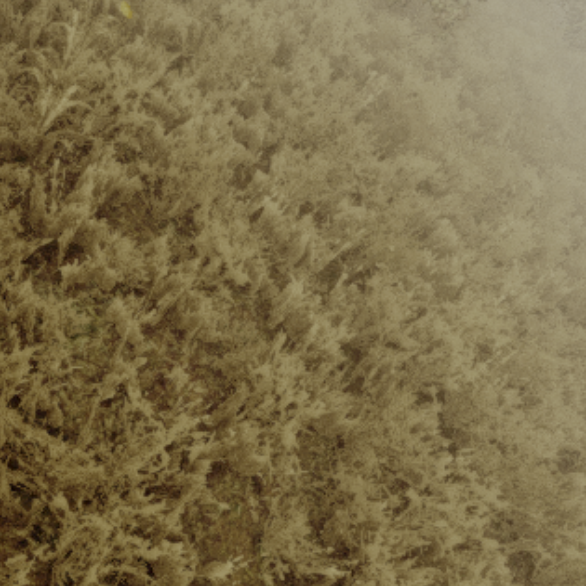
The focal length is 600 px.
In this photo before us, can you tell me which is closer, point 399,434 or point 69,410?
point 69,410

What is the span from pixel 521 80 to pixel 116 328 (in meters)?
8.49

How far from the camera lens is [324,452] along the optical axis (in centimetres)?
407

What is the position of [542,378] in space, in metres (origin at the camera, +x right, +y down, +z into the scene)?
(2.14, 0.71, 5.23)

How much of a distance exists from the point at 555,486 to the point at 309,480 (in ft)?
5.50

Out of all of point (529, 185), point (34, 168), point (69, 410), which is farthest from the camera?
point (529, 185)

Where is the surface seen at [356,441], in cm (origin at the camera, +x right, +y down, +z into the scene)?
(41, 96, 405)

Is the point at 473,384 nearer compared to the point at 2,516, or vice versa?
the point at 2,516

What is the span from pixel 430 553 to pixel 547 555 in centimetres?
97

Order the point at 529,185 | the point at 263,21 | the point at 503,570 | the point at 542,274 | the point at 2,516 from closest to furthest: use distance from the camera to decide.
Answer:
the point at 2,516 → the point at 503,570 → the point at 263,21 → the point at 542,274 → the point at 529,185

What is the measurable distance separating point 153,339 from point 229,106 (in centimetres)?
219

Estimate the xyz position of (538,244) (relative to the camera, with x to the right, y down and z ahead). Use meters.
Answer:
(2.74, -0.57, 6.64)

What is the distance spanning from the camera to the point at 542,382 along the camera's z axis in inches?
218

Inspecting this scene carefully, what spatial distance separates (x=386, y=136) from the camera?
6.02m

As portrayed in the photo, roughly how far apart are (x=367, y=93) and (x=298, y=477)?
14.2 ft

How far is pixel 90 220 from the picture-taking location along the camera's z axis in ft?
11.5

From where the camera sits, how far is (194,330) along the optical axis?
3.58 m

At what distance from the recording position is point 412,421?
11.8 feet

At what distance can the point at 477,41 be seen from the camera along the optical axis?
8478mm

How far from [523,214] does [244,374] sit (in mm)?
4339

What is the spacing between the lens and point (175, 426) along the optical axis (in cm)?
305

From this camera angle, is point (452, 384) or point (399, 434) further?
point (452, 384)

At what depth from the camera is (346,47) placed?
6.43 meters
